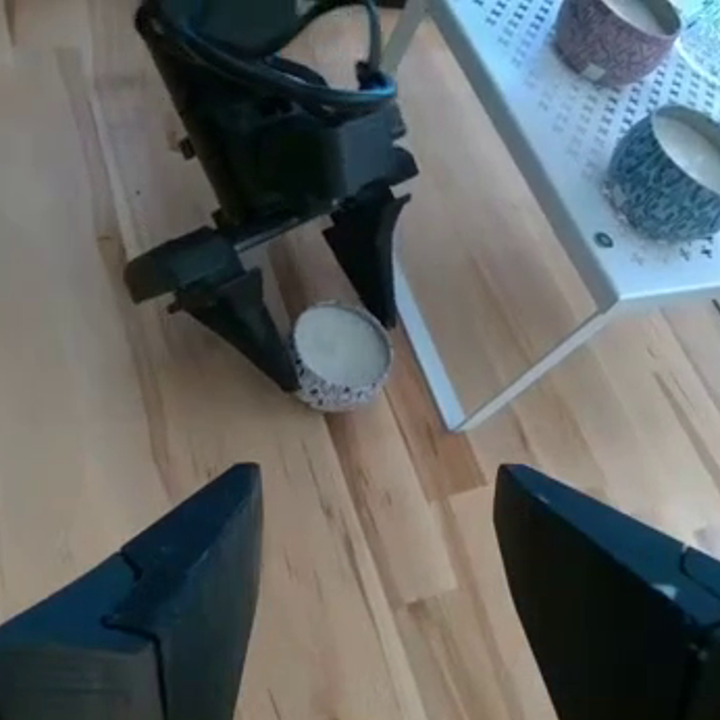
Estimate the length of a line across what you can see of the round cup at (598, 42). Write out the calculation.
True size ~ 5.8 cm
Endpoints: (556, 42), (673, 42)
Size in pixels = 673 - 556 = 117 px
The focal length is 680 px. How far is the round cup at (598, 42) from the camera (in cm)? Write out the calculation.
Distance from the camera = focal length * true size / size in pixels = 680 * 5.8 / 117 = 33.7 cm
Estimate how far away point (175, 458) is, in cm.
35.3
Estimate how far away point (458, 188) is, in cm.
53.3
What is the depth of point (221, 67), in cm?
29.6
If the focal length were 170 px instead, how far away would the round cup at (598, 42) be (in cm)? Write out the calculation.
Distance from the camera = focal length * true size / size in pixels = 170 * 5.8 / 117 = 8.4 cm
